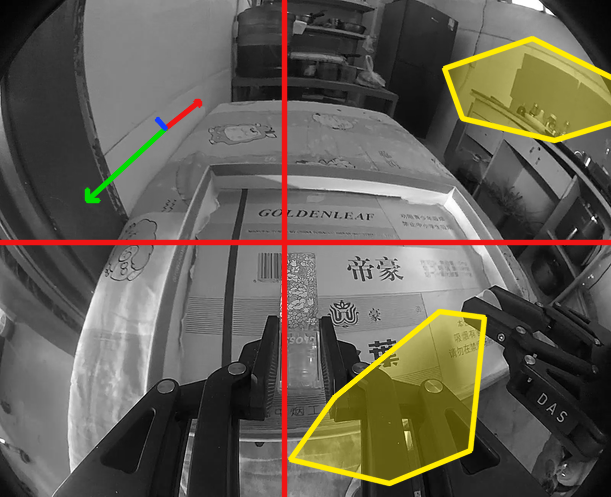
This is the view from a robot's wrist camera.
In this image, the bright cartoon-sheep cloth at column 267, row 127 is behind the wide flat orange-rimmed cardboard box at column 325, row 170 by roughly 0.149 meters.
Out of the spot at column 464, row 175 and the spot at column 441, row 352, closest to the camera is the spot at column 441, row 352.
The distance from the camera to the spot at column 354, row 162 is 0.312 meters.
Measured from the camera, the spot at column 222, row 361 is 0.132 meters away.
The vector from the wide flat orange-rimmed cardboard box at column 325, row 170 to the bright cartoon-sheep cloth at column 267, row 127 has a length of 0.231 meters.
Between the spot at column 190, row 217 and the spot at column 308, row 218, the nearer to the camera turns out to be the spot at column 190, row 217.
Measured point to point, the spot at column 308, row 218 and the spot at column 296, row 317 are 0.123 meters apart.
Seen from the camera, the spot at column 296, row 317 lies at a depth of 0.116 meters.
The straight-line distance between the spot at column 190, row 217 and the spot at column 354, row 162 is 0.242 meters.
